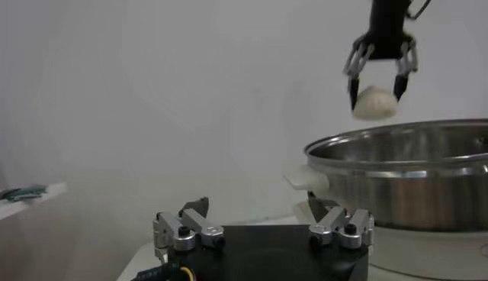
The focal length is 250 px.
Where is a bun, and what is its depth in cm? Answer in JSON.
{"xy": [376, 101], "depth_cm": 42.0}
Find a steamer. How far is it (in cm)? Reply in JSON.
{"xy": [404, 183], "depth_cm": 25.3}
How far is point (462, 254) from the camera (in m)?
0.250
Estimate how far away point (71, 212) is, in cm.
66.2
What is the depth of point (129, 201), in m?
0.666
